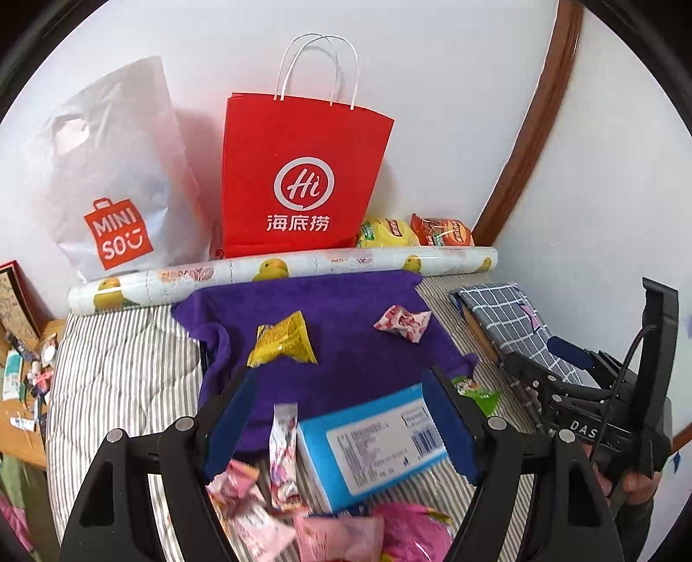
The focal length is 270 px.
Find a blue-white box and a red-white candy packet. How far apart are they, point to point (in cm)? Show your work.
Blue-white box: pixel (374, 445), depth ≈ 21.3 cm
Red-white candy packet: pixel (402, 321), depth ≈ 37.8 cm
Gap in the image plane ≈ 11.5 cm
Depth gap = 37.8 − 21.3 = 16.5 cm
Distance = √(gap in the image plane² + depth gap²) = √(11.5² + 16.5²) = 20.1 cm
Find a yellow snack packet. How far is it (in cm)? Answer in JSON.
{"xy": [283, 338], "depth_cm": 28.3}
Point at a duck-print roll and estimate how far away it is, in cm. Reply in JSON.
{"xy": [280, 276], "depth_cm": 36.7}
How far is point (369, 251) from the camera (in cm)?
42.7
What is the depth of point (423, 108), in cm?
39.8
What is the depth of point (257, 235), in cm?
37.8
